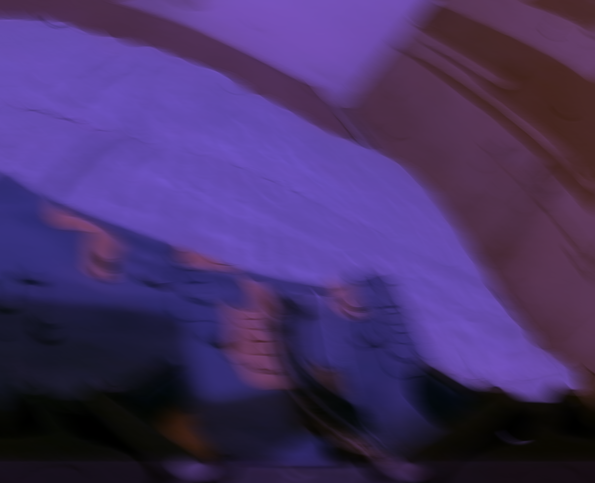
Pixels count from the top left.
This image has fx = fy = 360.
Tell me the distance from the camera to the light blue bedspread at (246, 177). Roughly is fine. 340 mm
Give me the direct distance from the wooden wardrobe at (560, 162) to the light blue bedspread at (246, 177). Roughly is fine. 768 mm
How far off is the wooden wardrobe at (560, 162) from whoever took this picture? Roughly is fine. 677 mm
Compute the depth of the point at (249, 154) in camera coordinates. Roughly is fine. 375 mm
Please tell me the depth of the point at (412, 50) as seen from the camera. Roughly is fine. 1225 mm
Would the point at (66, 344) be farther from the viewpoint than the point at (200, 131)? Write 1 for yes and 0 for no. 0
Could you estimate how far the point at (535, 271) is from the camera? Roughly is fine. 680 mm
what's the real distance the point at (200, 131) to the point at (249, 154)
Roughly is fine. 59 mm
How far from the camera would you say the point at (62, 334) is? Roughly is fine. 128 mm
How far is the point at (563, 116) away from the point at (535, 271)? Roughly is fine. 412 mm
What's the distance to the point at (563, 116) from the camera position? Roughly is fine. 684 mm
